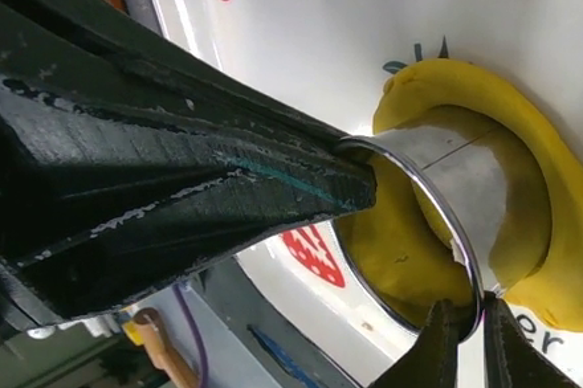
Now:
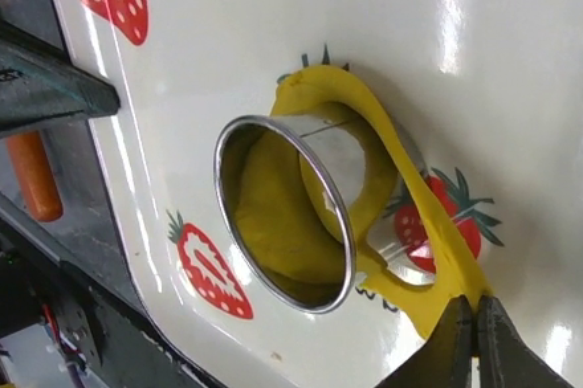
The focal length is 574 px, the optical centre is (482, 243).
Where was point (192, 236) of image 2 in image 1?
hidden
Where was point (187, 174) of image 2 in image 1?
hidden
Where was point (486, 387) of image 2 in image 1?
on the gripper
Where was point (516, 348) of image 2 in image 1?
on the gripper
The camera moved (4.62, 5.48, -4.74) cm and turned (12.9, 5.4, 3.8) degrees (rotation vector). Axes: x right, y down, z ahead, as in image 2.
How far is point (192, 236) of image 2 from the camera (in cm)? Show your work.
Same point in image 1: hidden, so can't triangulate
Estimated depth ≈ 28.1 cm
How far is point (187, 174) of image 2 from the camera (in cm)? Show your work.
Same point in image 1: hidden, so can't triangulate
Estimated depth ≈ 25.9 cm
